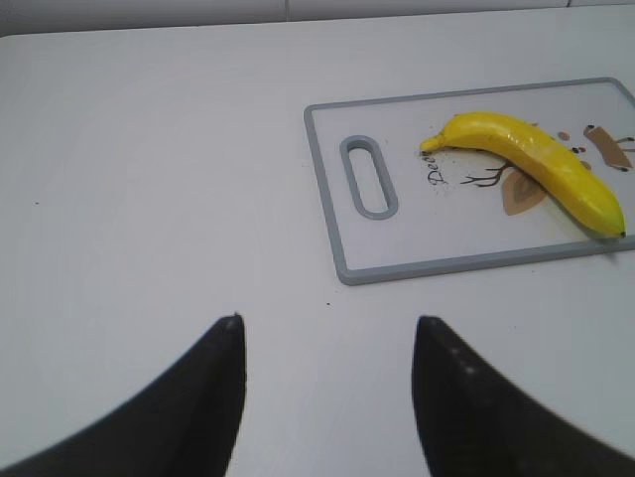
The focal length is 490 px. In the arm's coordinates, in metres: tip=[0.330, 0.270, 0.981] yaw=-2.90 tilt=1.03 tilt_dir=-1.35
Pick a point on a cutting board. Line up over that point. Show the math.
Cutting board: at (337, 229)
Where the gripper would land: below the image
Gap right in the image ≈ 0.019 m
Gap up in the image ≈ 0.210 m
Image right, in the arm's axes = (cos(yaw), sin(yaw)) = (cos(-2.90), sin(-2.90)) = (-0.971, -0.239)
Image up, in the arm's axes = (-sin(yaw), cos(yaw)) = (0.239, -0.971)
Move = gap right * image right + gap up * image up = 0.019 * (-0.971, -0.239) + 0.210 * (0.239, -0.971) = (0.032, -0.208) m
Target = tip + move = (0.330, 0.270) + (0.032, -0.208) = (0.362, 0.062) m
Distance to move = sqrt(0.032^2 + (-0.208)^2) = 0.210 m
Lined up to begin with (within 0.02 m)? 0.210 >= 0.02, so no
